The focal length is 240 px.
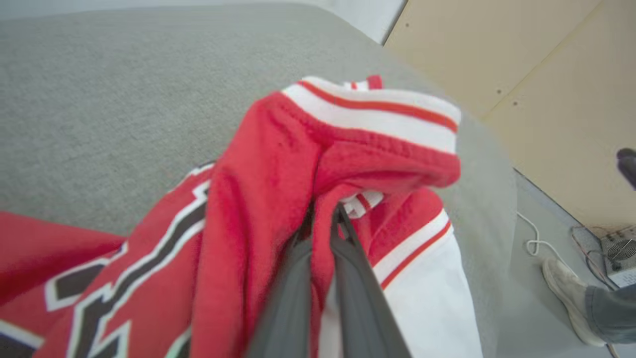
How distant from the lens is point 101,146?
133 millimetres

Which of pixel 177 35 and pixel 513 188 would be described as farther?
pixel 513 188

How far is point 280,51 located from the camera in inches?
11.29

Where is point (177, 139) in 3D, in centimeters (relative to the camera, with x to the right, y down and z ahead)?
(-8.9, -2.0, 15.4)

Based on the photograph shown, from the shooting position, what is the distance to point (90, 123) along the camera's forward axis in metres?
0.140

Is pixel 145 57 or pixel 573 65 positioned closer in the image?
pixel 145 57

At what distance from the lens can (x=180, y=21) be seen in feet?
0.833

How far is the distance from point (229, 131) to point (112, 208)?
8.4 centimetres

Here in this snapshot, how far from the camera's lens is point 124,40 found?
0.206 metres

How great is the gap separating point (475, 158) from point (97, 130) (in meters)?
0.406

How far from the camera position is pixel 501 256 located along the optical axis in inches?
9.05

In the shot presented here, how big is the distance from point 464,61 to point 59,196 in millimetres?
1272

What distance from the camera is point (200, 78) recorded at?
0.204 m

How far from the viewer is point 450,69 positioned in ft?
3.508

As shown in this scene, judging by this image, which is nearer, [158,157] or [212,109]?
[158,157]

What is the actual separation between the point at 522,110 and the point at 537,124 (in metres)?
0.079

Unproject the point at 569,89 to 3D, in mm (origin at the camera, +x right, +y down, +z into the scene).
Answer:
(918, -300, 840)

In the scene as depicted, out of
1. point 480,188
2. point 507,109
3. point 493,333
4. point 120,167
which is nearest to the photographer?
point 120,167

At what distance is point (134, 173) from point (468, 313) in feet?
0.702

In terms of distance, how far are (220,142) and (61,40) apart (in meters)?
0.162

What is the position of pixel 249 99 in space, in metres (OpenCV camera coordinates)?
(-0.057, -0.061, 0.207)

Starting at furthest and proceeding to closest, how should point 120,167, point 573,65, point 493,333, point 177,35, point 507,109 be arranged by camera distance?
point 507,109, point 573,65, point 177,35, point 493,333, point 120,167

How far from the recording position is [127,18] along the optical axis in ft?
0.746
